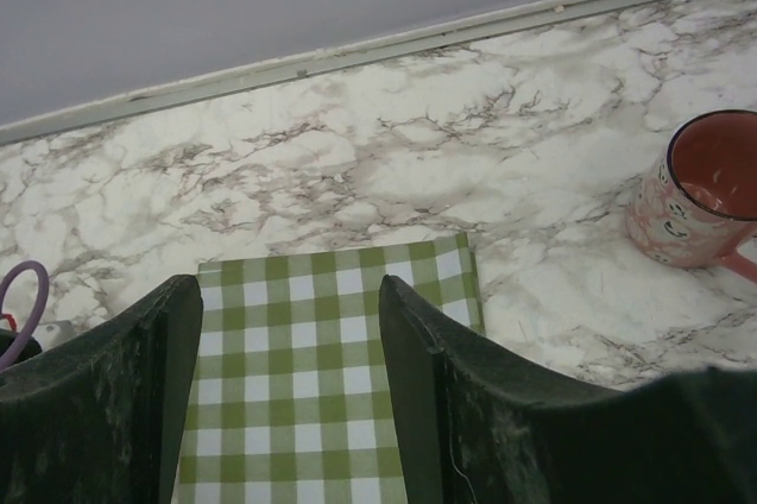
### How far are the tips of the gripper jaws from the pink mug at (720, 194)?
approx. 441 mm

